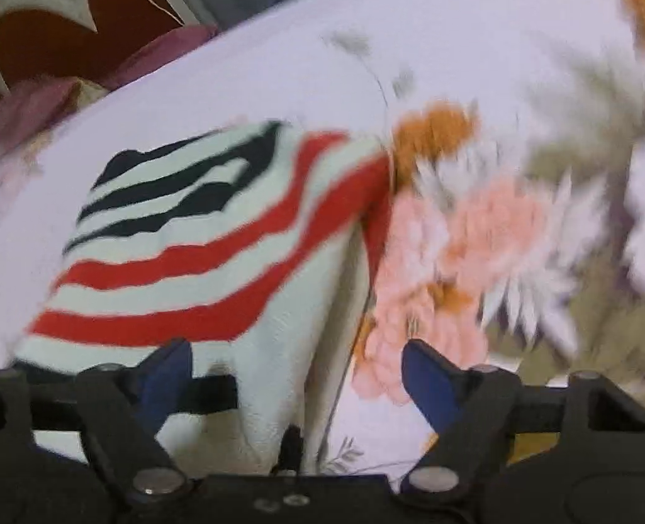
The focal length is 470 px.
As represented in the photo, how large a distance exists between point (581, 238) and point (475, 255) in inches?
1.87

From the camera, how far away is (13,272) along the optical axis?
42.3 centimetres

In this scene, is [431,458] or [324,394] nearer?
[431,458]

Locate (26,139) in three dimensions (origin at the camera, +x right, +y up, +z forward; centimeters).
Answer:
(-97.4, 39.3, 128.0)

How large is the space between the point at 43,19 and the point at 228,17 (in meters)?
0.834

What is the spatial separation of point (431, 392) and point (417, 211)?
0.127m

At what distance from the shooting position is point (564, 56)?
22.5 centimetres

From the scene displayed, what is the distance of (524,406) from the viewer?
0.084 metres

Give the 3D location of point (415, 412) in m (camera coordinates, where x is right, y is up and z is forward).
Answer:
(0.036, -0.058, 0.171)

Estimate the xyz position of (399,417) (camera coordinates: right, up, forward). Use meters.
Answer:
(0.030, -0.060, 0.173)

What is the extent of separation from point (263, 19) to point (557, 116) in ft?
1.179

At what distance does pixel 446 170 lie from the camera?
0.228 meters

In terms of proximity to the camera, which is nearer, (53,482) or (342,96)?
(53,482)

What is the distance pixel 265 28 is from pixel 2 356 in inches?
16.15

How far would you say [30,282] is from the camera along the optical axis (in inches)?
15.23

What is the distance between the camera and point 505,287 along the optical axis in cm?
18.0

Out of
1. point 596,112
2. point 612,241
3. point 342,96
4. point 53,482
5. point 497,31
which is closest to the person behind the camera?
point 53,482

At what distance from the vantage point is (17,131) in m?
1.289

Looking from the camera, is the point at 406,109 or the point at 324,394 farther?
the point at 406,109

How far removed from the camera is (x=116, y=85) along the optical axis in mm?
1583

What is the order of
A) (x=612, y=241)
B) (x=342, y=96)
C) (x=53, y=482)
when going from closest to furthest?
(x=53, y=482) < (x=612, y=241) < (x=342, y=96)

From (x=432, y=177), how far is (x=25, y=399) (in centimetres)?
20.5

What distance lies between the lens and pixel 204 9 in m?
1.470
